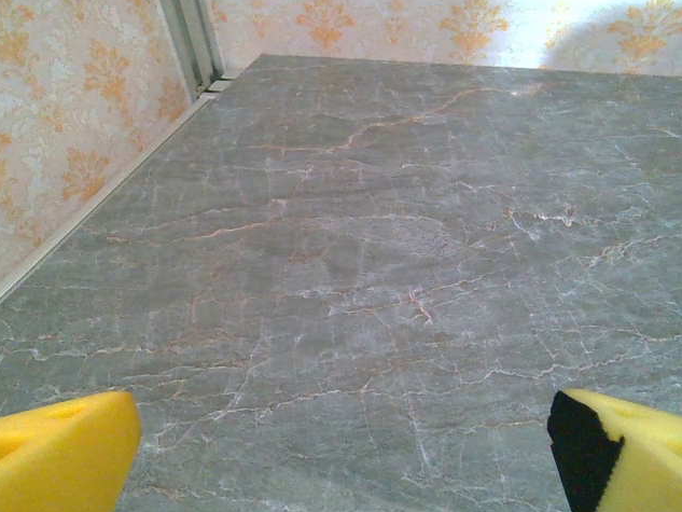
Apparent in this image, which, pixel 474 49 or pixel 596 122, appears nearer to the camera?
pixel 596 122

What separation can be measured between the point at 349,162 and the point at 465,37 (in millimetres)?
200

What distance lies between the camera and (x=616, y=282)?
0.711 ft

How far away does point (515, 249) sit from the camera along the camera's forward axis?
0.237m

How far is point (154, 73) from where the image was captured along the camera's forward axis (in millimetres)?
424

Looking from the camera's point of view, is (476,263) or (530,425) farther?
(476,263)

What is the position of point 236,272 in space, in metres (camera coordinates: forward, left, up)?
(0.237, 0.059, -0.009)

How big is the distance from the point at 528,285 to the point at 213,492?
0.174 metres

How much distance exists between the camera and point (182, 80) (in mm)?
465

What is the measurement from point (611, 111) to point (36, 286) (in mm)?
422

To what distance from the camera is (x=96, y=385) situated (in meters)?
0.193

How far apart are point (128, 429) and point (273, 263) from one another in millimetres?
152

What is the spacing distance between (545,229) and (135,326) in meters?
0.233

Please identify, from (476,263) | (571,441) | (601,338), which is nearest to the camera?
(571,441)

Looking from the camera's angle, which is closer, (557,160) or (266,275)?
(266,275)

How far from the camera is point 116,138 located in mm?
390

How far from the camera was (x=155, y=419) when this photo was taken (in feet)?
0.589

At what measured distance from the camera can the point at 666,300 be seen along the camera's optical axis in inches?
8.19

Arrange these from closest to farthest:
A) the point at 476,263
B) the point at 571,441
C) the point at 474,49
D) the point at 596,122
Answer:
the point at 571,441 → the point at 476,263 → the point at 596,122 → the point at 474,49

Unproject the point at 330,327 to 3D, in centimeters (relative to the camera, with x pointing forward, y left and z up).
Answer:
(20.8, 0.5, -3.5)

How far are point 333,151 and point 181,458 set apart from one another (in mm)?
227

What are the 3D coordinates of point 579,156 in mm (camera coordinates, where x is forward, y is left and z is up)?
(295, -165, 69)

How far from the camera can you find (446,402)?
0.178 m
